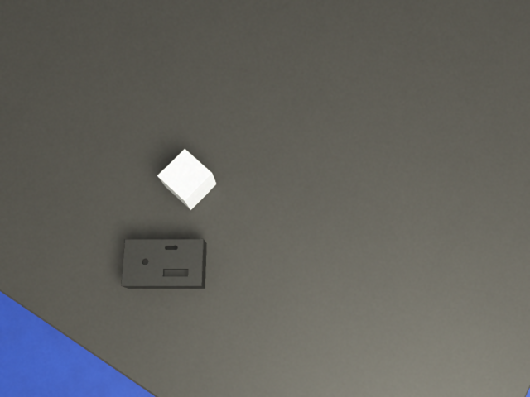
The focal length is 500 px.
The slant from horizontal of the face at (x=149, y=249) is 0 deg.
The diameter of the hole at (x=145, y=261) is 0.006 m.
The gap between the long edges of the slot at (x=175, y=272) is 0.007 m.
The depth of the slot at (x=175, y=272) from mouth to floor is 0.005 m.
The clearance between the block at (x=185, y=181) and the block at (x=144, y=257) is 0.034 m.
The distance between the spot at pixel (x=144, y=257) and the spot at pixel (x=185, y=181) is 0.082 m.
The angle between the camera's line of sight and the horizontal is 74 deg.
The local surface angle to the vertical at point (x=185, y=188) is 90 deg.
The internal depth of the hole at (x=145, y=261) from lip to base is 0.004 m.
